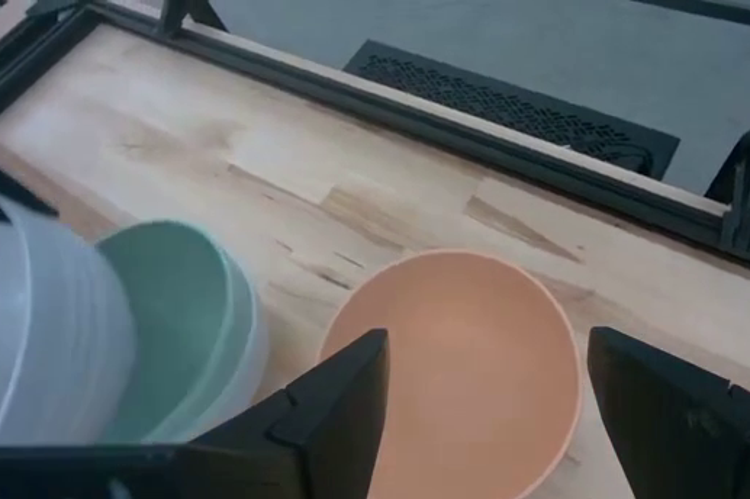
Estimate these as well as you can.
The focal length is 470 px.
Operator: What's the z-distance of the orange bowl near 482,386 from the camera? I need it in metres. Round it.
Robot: 0.32
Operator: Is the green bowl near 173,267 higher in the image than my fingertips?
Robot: yes
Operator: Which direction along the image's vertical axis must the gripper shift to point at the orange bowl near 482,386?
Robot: down
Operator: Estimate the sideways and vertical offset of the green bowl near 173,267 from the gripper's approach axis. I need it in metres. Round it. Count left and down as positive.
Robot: 0.18, 0.05
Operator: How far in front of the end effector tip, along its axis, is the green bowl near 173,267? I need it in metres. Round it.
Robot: 0.18
